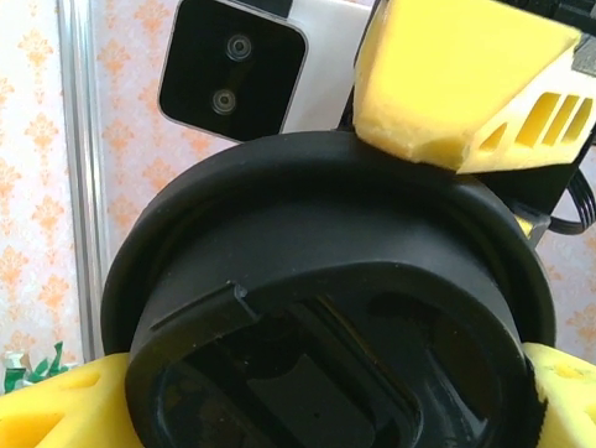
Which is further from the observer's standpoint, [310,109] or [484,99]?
[310,109]

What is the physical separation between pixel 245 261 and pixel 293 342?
1.6 centimetres

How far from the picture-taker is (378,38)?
78mm

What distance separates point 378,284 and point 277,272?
1.4 cm

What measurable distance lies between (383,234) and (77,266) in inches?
33.35

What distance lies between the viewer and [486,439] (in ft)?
0.269

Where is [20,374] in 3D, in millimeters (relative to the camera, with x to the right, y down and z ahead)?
(-223, 121, 408)

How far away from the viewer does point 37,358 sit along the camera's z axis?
2.519 ft

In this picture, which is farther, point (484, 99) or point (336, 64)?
point (336, 64)

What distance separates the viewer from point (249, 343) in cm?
7.4

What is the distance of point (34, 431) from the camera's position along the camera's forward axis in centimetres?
7.6

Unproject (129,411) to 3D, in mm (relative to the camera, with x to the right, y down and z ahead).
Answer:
(-28, 31, 83)

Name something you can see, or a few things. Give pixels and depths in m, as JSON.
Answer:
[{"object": "black plastic sip lid", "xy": [318, 310], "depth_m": 0.071}]

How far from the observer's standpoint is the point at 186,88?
15.7 cm

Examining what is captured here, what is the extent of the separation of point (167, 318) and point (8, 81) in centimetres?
74.3

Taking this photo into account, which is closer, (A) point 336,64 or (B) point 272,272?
(B) point 272,272

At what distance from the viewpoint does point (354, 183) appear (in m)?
0.074

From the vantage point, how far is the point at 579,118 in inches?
3.76
